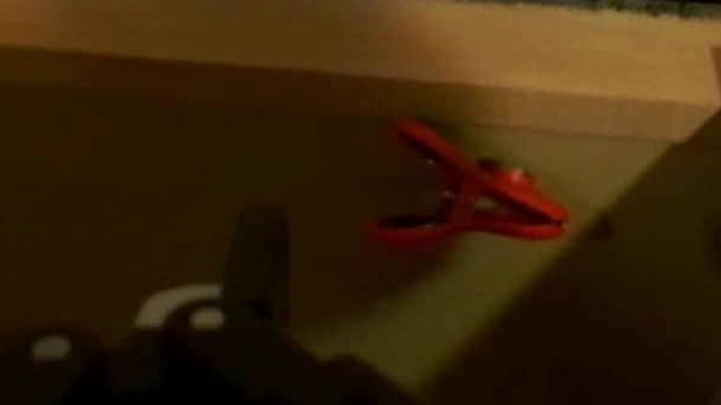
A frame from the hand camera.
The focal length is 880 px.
Prompt: need distance the point at <455, 78> to the point at <561, 331>
Use cm.
Response: 14.0 centimetres

Prompt: Which one is deeper in the image, the orange-red clamp near <480, 200> or the point at <134, 345>?
Response: The orange-red clamp near <480, 200>

Prompt: How much depth separates the point at <349, 122> from the point at <174, 223>? Use cm.
Response: 5.2 centimetres

Prompt: Let me know whether the point at <455, 78> is farther from the camera than 10 centimetres. (yes/no)
Response: Yes

Prompt: From the camera, how far is the point at <682, 312>? Use cm.
Response: 35.1 centimetres

Prompt: How far away from the viewer does the point at <64, 50> sit? Use cm.
Response: 28.6 centimetres

Prompt: Along the viewing direction, how far away is the point at <561, 331>? Use cm.
Response: 37.0 centimetres

